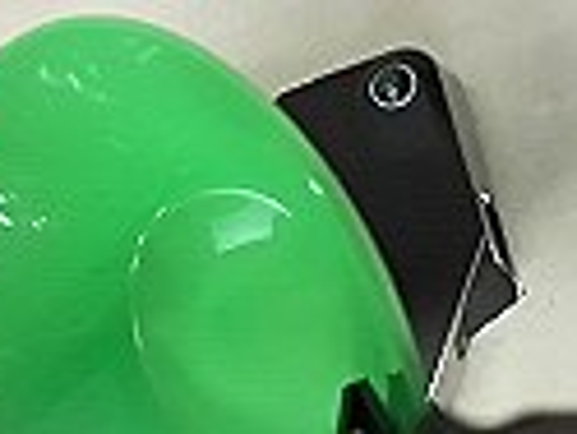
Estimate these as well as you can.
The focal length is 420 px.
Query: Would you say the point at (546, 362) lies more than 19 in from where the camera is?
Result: Yes.
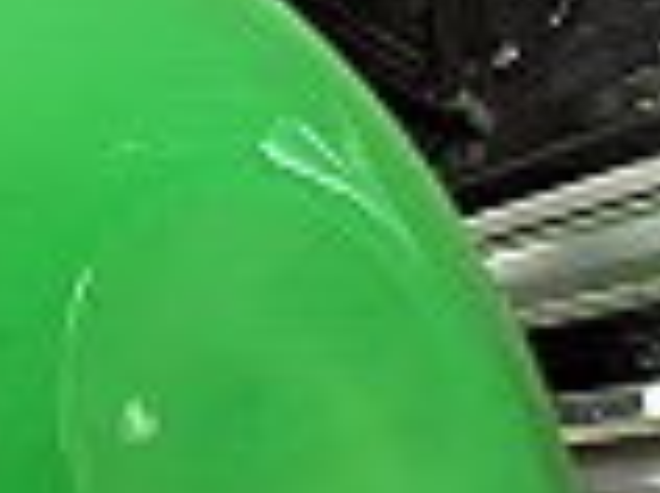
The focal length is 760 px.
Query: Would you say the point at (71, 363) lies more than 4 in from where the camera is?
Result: Yes.
